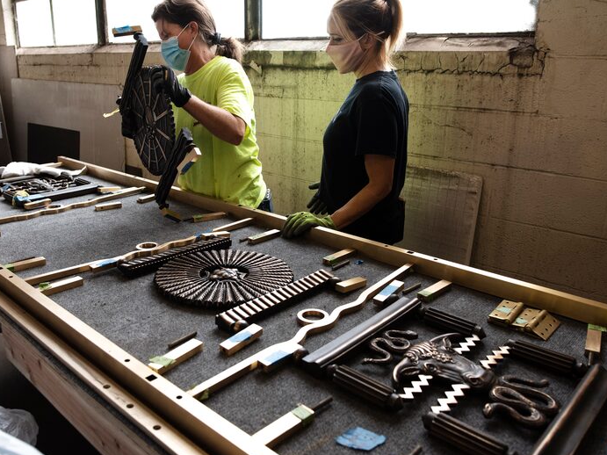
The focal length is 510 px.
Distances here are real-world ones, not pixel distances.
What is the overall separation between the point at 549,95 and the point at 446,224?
674 mm

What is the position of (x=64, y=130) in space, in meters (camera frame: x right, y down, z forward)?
(-2.24, -0.91, 4.83)

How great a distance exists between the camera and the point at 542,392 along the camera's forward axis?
0.87 meters

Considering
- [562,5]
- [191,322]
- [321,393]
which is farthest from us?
[562,5]

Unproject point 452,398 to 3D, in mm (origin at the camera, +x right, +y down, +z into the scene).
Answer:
(250, 286, 859)

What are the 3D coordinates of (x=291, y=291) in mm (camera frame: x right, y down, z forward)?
(-29, 152, 1224)

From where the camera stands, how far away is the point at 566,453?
0.72 m

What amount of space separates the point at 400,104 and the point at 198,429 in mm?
1219

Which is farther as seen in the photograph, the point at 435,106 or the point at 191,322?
the point at 435,106

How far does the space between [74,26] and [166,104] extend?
377cm

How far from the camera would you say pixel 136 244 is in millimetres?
1617

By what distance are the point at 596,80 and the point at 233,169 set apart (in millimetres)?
1360

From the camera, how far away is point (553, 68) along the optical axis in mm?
1920

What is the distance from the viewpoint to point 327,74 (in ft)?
8.68

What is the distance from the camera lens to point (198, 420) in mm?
785

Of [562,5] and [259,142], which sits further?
[259,142]

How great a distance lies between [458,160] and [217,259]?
4.20 feet

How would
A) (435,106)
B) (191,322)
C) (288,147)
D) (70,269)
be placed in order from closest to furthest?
(191,322), (70,269), (435,106), (288,147)

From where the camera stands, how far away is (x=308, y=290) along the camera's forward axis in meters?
1.24

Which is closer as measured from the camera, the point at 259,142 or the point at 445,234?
the point at 445,234

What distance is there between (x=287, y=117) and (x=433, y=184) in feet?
3.21

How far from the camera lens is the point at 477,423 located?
0.82 metres

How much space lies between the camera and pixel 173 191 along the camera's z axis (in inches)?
85.3
